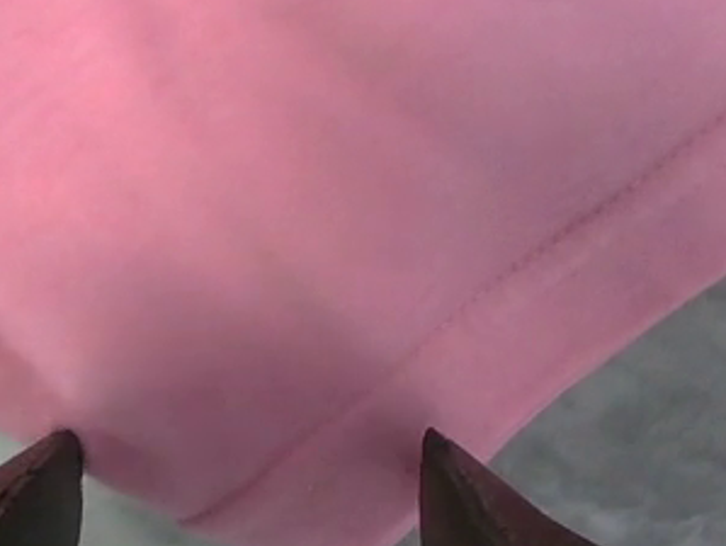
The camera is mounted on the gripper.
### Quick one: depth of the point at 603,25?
136 millimetres

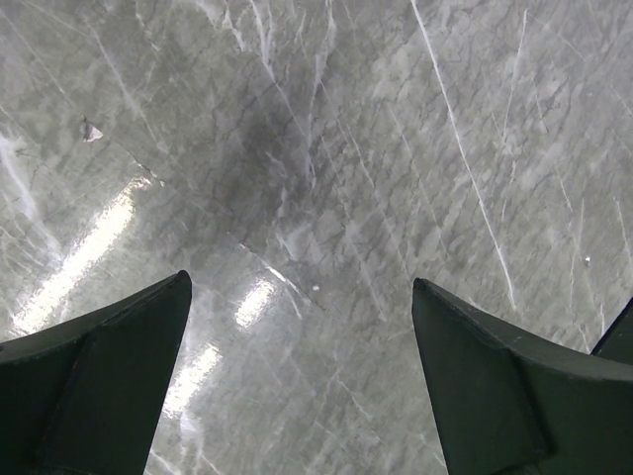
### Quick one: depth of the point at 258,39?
223 millimetres

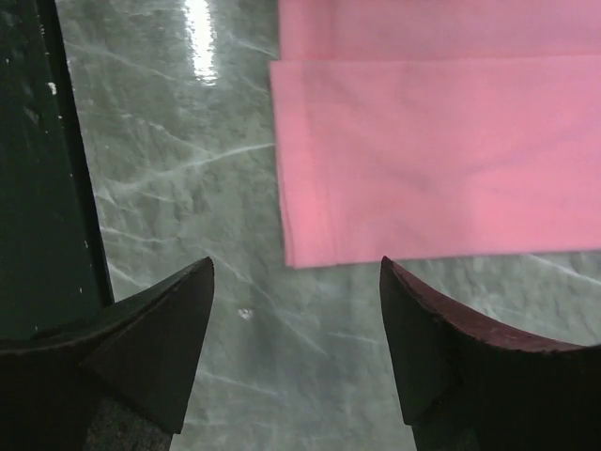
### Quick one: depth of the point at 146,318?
89 millimetres

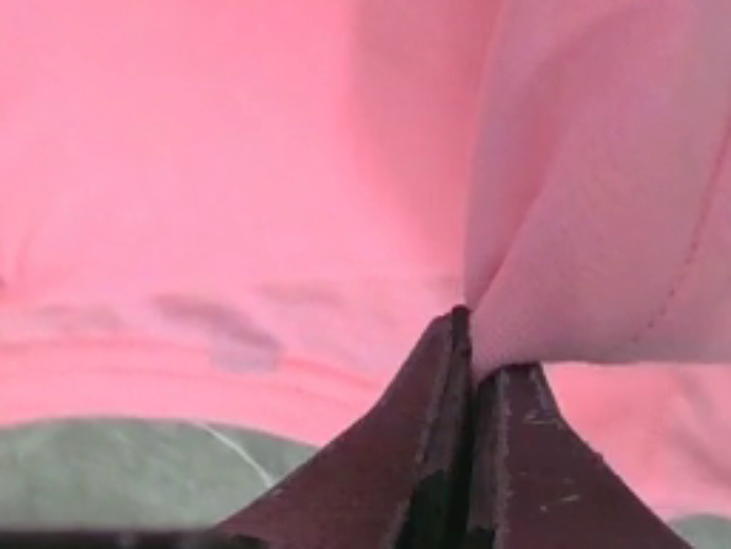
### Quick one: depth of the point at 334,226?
253 millimetres

